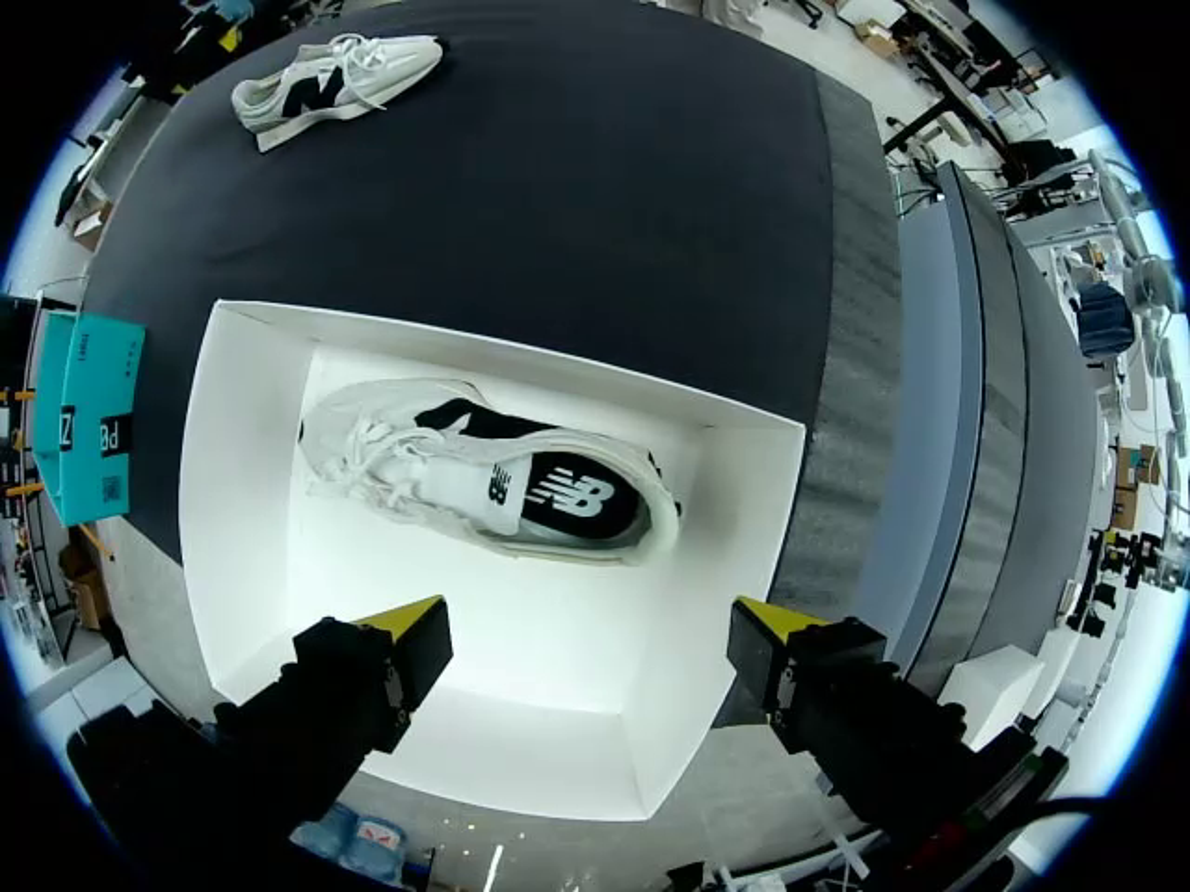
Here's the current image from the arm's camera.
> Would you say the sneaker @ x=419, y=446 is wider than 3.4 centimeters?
Yes.
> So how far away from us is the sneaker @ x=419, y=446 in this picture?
22.5 centimeters.
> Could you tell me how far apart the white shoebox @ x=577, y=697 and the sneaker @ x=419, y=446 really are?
28.0 centimeters.
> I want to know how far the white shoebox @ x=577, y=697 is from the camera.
33.1 centimeters.
